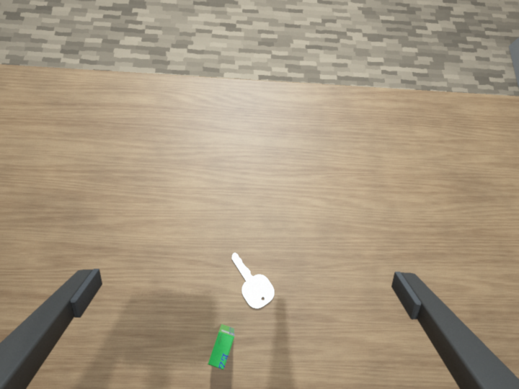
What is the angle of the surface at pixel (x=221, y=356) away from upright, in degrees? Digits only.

90

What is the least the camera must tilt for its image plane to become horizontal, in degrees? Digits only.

17

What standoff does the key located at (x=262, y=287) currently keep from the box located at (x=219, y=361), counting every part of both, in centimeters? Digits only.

2.5

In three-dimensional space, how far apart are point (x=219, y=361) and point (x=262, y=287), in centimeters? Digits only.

8.6

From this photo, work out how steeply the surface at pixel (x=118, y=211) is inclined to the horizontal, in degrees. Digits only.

0

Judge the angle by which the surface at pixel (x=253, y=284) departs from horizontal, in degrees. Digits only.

0

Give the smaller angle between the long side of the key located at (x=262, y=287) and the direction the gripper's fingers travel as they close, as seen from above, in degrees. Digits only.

56

